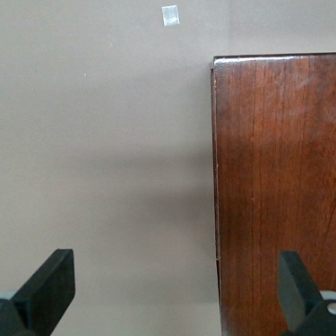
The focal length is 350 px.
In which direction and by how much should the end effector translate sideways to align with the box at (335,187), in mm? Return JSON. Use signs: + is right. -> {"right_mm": 155}
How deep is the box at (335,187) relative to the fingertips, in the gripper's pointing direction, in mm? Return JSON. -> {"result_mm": 203}
